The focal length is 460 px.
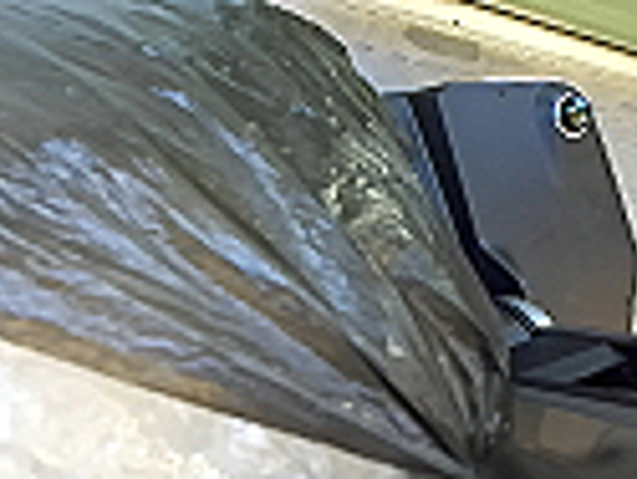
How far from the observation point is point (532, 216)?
513mm

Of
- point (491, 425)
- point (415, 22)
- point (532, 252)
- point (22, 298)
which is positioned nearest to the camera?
point (22, 298)

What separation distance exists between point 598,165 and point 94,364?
0.599 meters

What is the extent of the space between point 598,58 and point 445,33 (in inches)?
16.08

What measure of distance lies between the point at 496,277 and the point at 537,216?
9.7 cm

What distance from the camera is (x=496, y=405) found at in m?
0.160

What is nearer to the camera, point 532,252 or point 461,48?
point 532,252

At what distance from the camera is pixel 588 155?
1.803ft

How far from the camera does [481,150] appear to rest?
51.0 cm

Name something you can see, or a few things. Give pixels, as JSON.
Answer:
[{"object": "trash bag", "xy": [221, 216]}]

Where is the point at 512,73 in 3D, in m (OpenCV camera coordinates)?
(0.378, -0.324, 0.874)

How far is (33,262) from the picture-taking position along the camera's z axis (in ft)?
0.444

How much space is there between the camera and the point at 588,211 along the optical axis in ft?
1.763

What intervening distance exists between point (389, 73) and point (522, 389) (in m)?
0.706

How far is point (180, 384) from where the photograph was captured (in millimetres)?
156

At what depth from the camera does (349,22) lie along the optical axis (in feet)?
2.518

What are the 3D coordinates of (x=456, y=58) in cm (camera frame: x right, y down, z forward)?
(25.3, -33.3, 83.0)

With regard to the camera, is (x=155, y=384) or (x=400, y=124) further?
(x=400, y=124)
